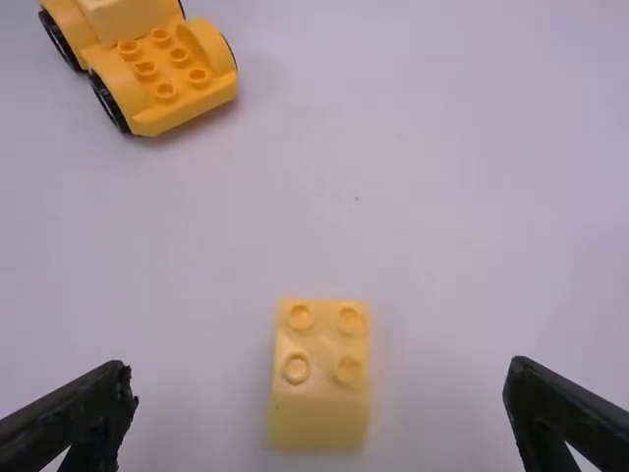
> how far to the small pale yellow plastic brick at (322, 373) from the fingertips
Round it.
3 cm
